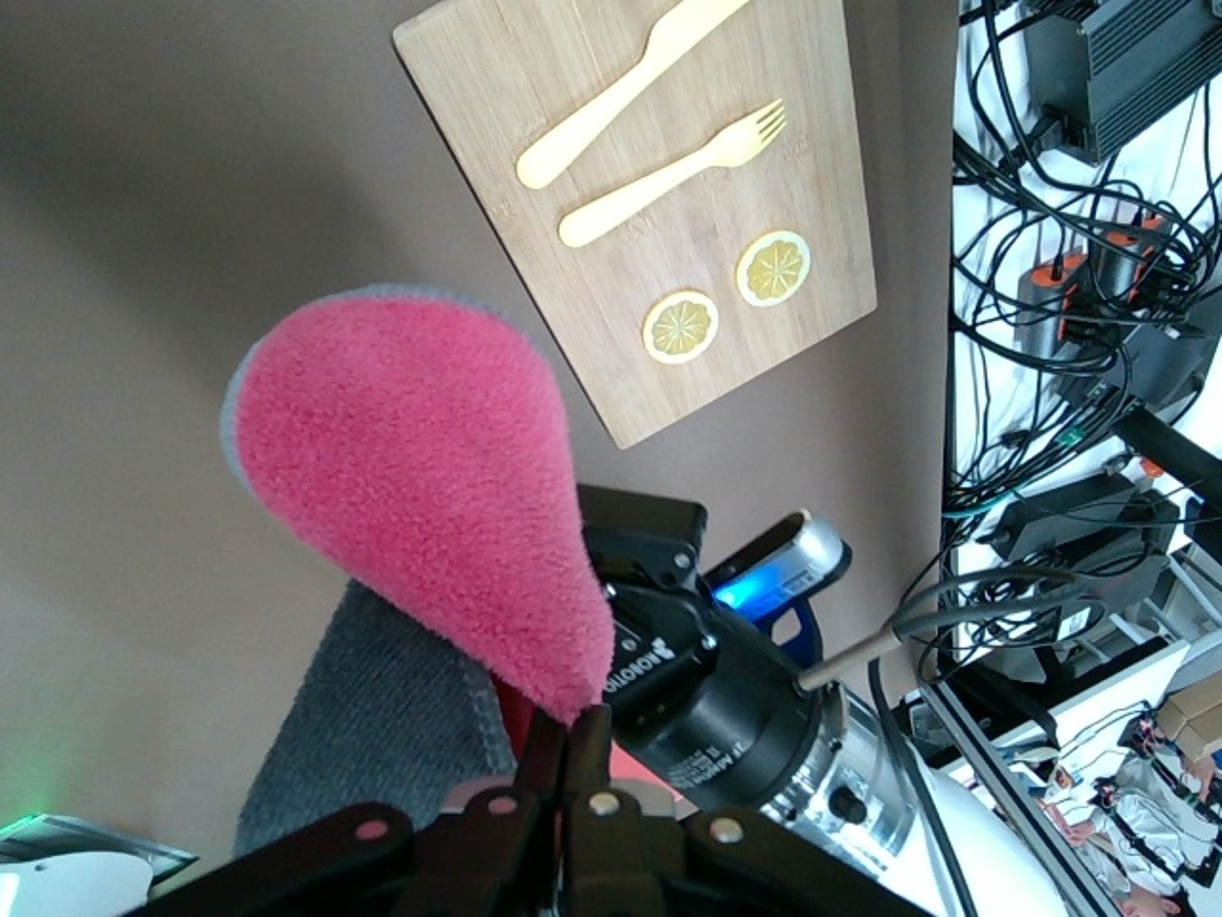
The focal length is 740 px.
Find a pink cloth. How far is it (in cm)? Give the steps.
Pixel: (411, 470)
Edges: (266, 334), (589, 562)
Size in pixels = √((589 − 266)² + (562 − 334)²) = 395 px
Real size ≈ 9.2 cm
Distance = focal length × real size ÷ size in pixels = 740 × 9.2 ÷ 395 = 17.2 cm
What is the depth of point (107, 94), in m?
0.34
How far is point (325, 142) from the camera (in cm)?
38.7
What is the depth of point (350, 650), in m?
0.18
